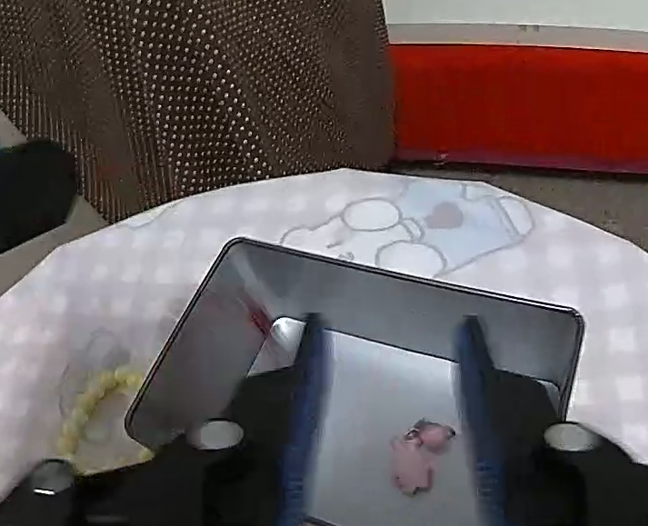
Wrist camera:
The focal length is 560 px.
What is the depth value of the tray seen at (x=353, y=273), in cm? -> 21.1 cm
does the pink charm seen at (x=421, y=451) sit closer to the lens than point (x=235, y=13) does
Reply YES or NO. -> YES
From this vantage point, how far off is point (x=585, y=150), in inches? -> 40.4 in
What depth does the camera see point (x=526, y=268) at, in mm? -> 265 mm
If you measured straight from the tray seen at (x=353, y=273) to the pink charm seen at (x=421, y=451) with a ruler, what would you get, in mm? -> 81 mm
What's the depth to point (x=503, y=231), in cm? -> 28.1 cm
